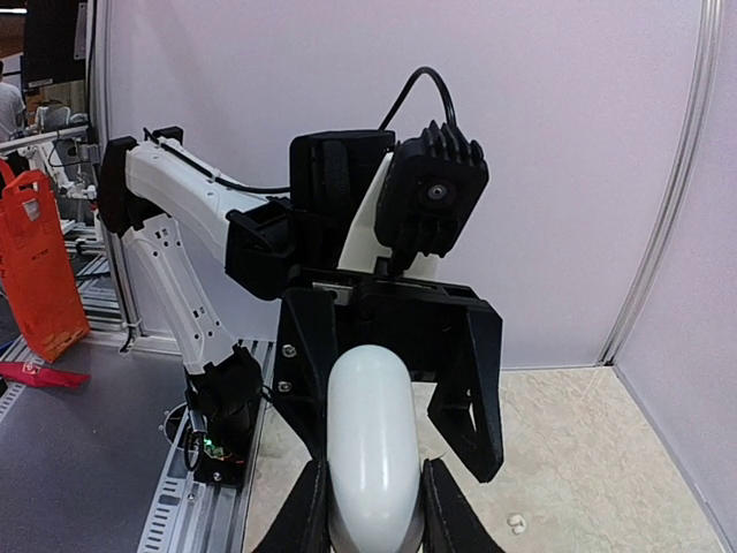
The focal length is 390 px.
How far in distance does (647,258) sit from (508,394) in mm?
405

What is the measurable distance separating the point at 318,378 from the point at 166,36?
1.880 feet

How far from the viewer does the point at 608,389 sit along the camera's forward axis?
67.2 centimetres

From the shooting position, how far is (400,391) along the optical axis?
98 mm

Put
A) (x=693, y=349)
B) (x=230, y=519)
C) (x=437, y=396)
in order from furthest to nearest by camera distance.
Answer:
(x=693, y=349)
(x=230, y=519)
(x=437, y=396)

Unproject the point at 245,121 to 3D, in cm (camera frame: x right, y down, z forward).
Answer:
(-18.2, -22.4, 52.6)

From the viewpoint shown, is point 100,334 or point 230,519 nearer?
point 230,519

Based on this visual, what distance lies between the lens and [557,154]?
0.57 m

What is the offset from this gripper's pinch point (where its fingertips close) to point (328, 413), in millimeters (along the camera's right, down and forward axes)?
(-12, -17, 4)

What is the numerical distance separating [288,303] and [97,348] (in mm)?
696

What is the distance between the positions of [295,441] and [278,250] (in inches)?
14.52

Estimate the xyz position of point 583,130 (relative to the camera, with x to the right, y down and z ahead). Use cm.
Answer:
(35.0, -23.7, 55.2)

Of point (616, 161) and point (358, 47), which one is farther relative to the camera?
point (616, 161)

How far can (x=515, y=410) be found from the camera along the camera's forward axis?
62.3cm

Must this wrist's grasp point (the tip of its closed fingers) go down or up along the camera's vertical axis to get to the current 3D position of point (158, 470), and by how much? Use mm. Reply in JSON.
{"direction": "down", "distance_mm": 218}

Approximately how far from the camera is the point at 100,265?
89.7cm

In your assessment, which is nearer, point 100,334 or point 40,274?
point 40,274

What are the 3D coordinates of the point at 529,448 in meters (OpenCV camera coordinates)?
(0.252, 0.276, 0.547)

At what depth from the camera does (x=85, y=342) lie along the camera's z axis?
63.3 cm

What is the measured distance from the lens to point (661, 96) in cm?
51.8

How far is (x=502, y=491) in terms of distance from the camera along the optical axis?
0.48 metres

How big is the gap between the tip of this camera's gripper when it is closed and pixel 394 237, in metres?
0.10

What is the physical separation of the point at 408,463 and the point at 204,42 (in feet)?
1.94

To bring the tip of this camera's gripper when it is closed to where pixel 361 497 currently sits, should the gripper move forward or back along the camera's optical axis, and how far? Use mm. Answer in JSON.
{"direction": "back", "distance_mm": 18}

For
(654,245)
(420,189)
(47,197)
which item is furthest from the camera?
(654,245)

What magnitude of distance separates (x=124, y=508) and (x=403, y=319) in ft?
1.57

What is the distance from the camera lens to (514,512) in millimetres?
447
